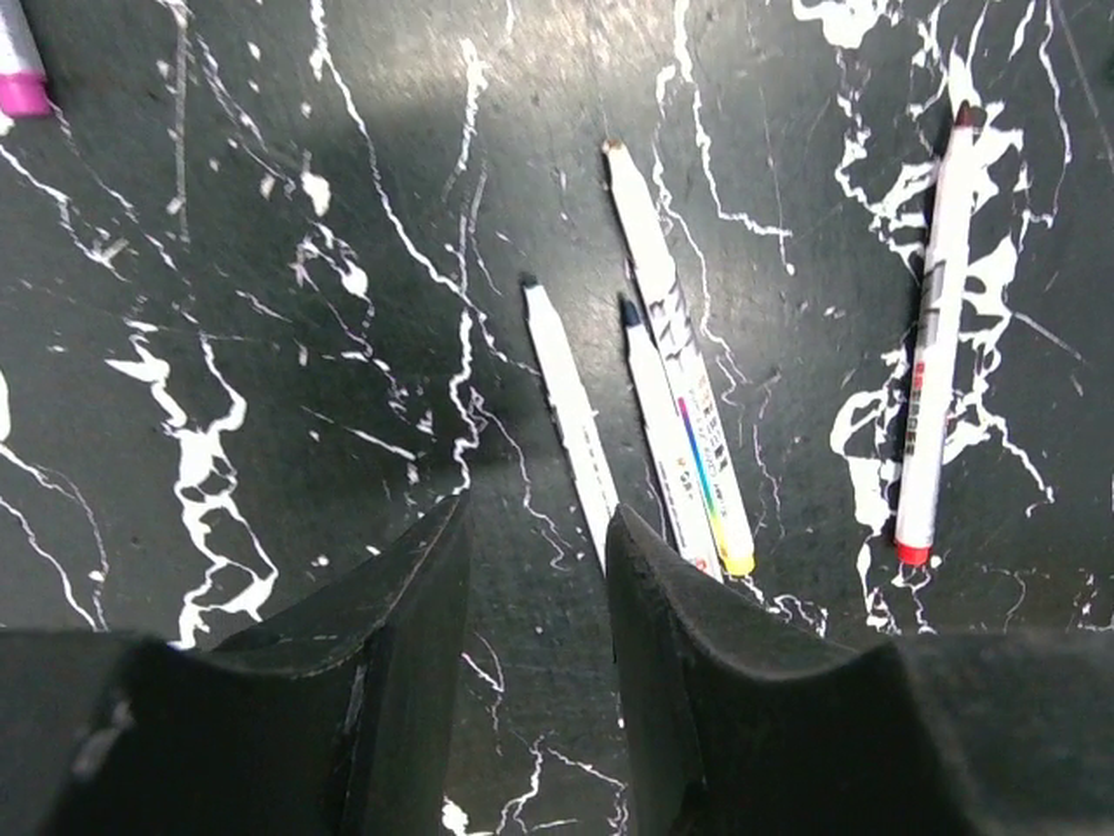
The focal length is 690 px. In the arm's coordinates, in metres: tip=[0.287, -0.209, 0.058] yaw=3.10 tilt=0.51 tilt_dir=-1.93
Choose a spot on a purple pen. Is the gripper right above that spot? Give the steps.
Purple pen: at (32, 79)
Going straight down, the gripper lands at: (513, 432)
Offset right in the picture ≈ -0.097 m
Offset up in the picture ≈ 0.086 m
Picture right, in the arm's axes = (cos(yaw), sin(yaw)) = (cos(3.10), sin(3.10)) = (-0.999, 0.042)
Picture up, in the arm's axes = (-sin(yaw), cos(yaw)) = (-0.042, -0.999)
Move = offset right * picture right + offset up * picture up = -0.097 * (-0.999, 0.042) + 0.086 * (-0.042, -0.999) = (0.093, -0.090) m
Goal = tip + move = (0.287, -0.209) + (0.093, -0.090) = (0.380, -0.299) m
Distance to move = sqrt(0.093^2 + (-0.090)^2) = 0.129 m
Lined up (within 0.02 m)? 0.129 >= 0.02, so no
